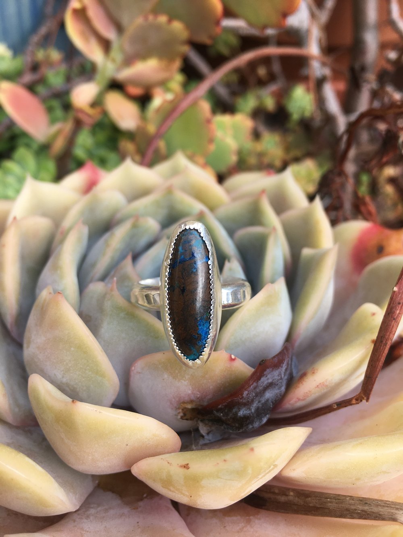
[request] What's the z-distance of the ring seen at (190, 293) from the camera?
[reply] 13.5 cm
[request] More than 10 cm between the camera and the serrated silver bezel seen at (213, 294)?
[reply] yes
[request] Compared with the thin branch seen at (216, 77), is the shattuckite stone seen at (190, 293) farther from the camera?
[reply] no
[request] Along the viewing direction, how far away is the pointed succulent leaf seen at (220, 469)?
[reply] 12.0 cm
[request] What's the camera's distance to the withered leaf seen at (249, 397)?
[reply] 12.9 cm
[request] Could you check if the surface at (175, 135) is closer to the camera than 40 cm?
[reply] yes
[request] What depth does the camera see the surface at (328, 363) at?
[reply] 13.3 cm
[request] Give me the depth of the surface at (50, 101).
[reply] 26.0 cm
